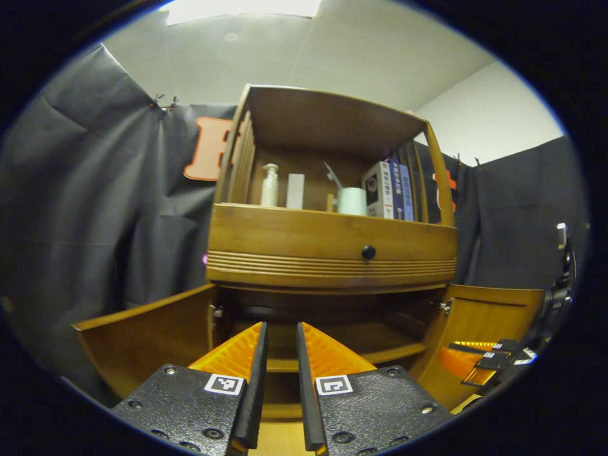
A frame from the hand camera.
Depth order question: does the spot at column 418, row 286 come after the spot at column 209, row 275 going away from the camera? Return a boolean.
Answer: True
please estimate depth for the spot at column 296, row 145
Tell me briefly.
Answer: I'd say 66.5 centimeters.
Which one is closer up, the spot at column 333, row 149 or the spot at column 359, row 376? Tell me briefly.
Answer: Going with the spot at column 359, row 376.
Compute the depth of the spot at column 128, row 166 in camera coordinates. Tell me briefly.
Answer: Roughly 48.3 centimeters from the viewpoint.
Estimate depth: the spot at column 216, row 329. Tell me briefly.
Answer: 28.9 centimeters.
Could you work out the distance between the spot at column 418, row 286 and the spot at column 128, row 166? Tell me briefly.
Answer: approx 93.5 centimeters
